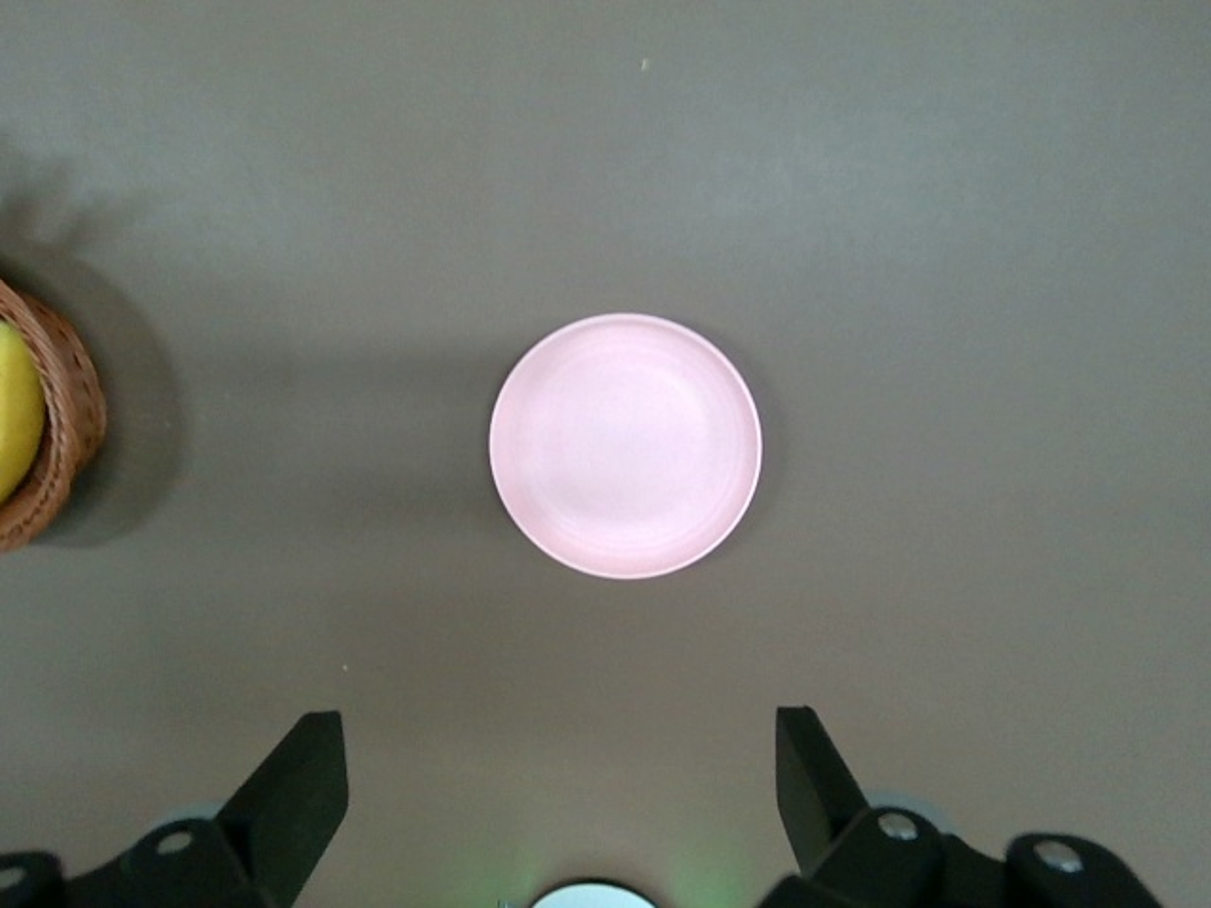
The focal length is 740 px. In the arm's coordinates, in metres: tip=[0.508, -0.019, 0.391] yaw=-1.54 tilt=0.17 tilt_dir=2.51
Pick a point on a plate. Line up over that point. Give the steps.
Plate: pixel (625, 439)
Going straight down, the gripper lands at: (645, 407)
Error right in the picture: about -0.016 m
Error up in the picture: about -0.025 m
Picture right, in the arm's axes = (cos(yaw), sin(yaw)) = (cos(-1.54), sin(-1.54)) = (0.031, -1.000)
Picture up, in the arm's axes = (-sin(yaw), cos(yaw)) = (1.000, 0.031)
Move = error right * picture right + error up * picture up = -0.016 * (0.031, -1.000) + (-0.025) * (1.000, 0.031) = (-0.025, 0.015) m
Target = tip + move = (0.508, -0.019) + (-0.025, 0.015) = (0.483, -0.004) m
Length of the move = sqrt((-0.025)^2 + 0.015^2) = 0.029 m
Lined up to begin with (within 0.02 m)? 0.029 >= 0.02, so no
